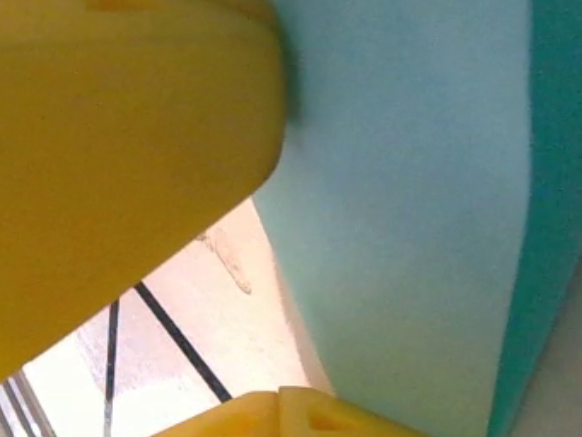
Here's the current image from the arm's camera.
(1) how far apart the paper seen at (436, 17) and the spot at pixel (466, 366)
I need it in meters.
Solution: 0.036 m
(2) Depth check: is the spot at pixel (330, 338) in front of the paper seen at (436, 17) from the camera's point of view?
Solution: no
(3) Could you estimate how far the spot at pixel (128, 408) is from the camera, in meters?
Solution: 0.159 m
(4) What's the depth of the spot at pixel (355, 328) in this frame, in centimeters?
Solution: 8.4 cm
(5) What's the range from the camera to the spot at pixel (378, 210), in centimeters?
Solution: 7.3 cm
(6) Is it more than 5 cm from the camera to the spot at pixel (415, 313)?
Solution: yes
